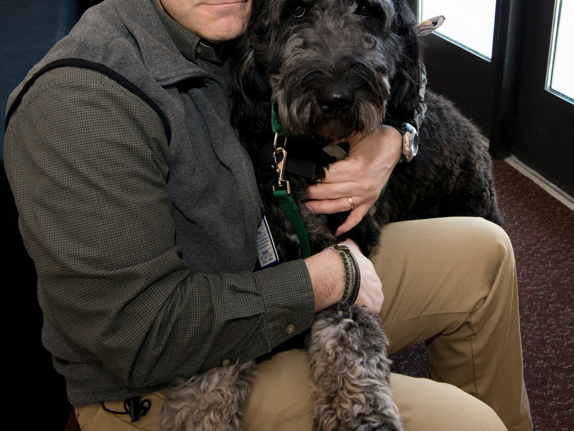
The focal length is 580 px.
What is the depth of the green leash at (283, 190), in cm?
130.8
